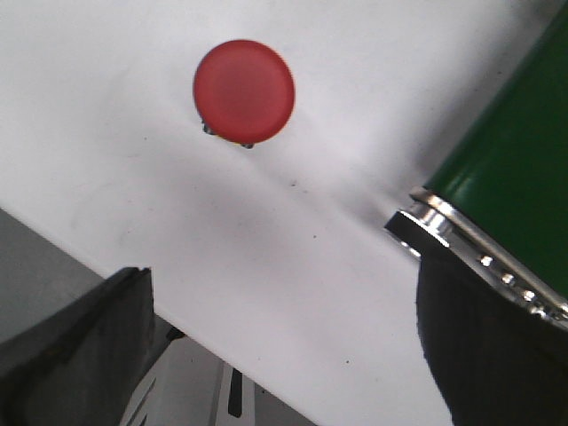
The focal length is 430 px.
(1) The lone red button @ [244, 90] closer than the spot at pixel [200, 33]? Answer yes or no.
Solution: Yes
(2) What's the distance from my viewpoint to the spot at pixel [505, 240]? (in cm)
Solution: Roughly 18.9 centimetres
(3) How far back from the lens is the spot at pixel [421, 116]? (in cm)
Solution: Roughly 24.8 centimetres
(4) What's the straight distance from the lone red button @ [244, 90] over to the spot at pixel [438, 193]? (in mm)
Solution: Roughly 92 millimetres
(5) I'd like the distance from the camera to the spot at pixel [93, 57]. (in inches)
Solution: Roughly 8.8 inches
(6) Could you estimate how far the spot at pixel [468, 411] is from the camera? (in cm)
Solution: Roughly 8.8 centimetres
